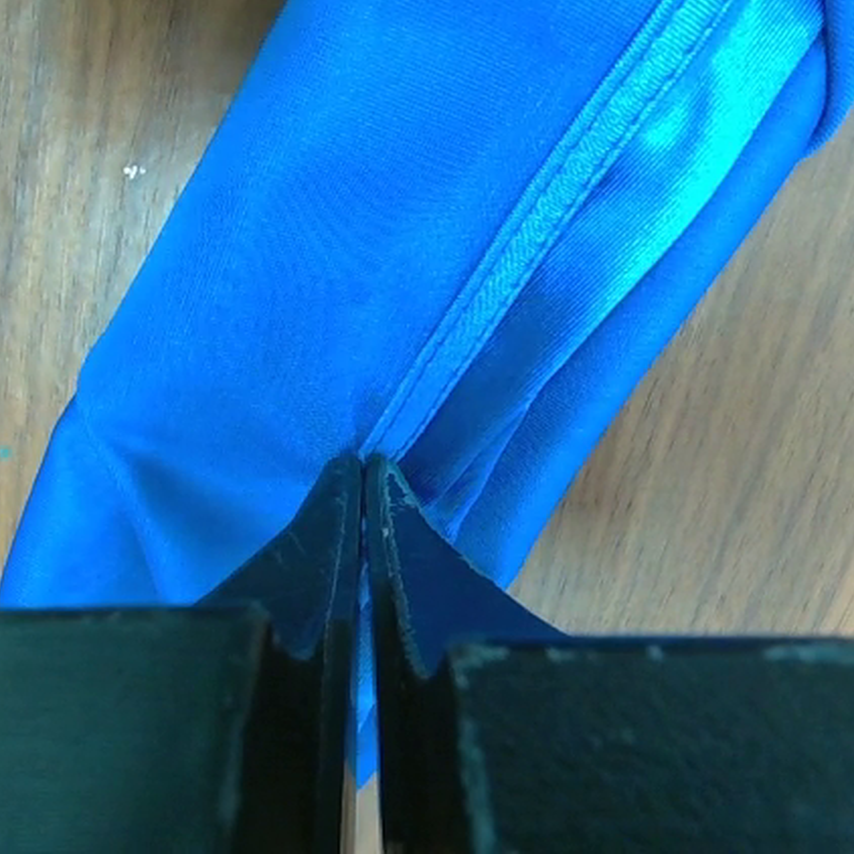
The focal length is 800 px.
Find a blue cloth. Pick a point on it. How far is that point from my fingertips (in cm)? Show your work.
Where the fingertips would meet: at (364, 476), depth ≈ 14.9 cm
Blue cloth: at (525, 106), depth ≈ 11.9 cm
Forward = object depth − fingertip depth = 11.9 − 14.9 = -3.0 cm
Right of the fingertips ≈ 2.4 cm
Down from the fingertips ≈ -5.9 cm
Distance = √(forward² + right² + down²) = √((-3.0)² + 2.4² + (-5.9)²) = 7.0 cm
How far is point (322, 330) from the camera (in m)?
0.134
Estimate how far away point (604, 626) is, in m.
0.159
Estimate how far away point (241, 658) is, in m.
0.034
